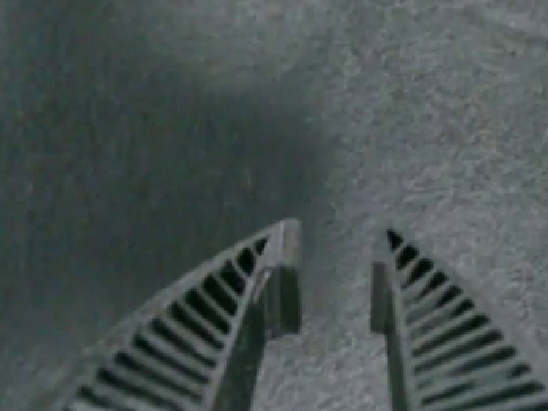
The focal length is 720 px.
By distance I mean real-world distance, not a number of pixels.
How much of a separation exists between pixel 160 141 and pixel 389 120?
0.167ft

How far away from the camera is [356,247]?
0.156 m

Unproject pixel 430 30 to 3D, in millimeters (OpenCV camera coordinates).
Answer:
(36, -41, 163)

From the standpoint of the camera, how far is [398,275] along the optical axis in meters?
0.105

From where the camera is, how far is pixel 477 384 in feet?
0.283

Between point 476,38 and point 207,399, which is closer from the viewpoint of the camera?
point 207,399

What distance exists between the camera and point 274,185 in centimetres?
15.7

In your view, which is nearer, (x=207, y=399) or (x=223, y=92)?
(x=207, y=399)

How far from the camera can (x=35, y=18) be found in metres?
0.161

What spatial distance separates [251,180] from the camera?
158mm

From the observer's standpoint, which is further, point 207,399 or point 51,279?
point 51,279

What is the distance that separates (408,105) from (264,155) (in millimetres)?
35

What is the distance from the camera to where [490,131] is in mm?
160

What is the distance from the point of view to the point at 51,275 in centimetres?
15.4

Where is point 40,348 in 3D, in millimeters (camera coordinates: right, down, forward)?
(-47, 28, 152)

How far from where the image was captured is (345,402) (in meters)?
0.152

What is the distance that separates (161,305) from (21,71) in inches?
3.16

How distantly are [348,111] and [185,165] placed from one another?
3.8cm

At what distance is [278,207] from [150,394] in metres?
0.072

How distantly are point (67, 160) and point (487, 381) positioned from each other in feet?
0.341

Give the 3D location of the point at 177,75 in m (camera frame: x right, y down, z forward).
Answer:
(-0.021, -0.029, 0.160)
